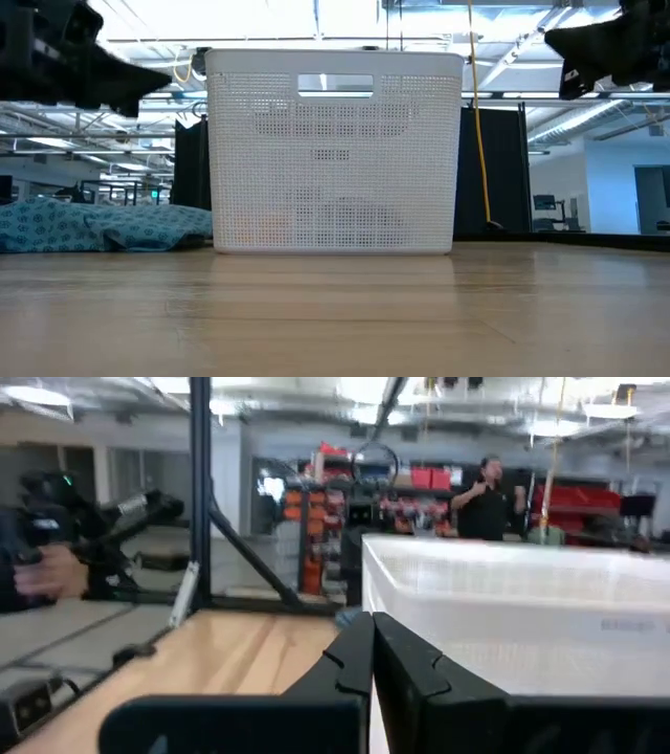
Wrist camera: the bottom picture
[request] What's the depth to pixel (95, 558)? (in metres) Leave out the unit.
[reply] 0.74
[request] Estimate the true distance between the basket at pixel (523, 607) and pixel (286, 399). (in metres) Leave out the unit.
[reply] 4.88
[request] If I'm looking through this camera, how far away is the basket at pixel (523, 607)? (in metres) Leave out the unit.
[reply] 0.17
